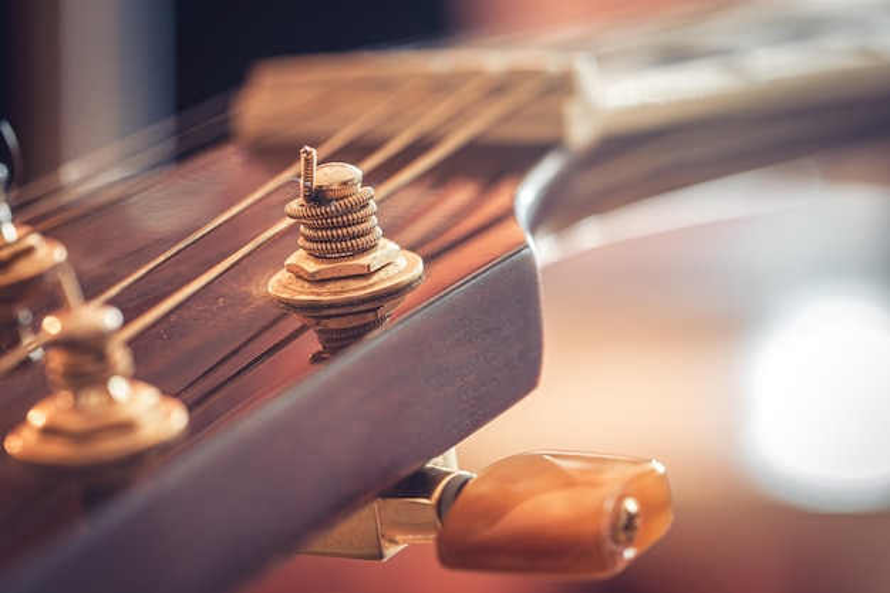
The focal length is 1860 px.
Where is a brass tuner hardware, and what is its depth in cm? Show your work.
Position in the image: (518, 515)
Endpoints: (310, 546), (668, 506)
Size in pixels = sqrt((668 - 310)**2 + (546 - 506)**2) = 360 px
Physical size ~ 3.0 cm
Distance = focal length * physical size / size in pixels = 1860 * 3.0 / 360 = 15.5 cm
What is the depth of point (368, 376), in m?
0.15
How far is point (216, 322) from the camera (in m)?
0.17
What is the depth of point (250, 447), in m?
0.14
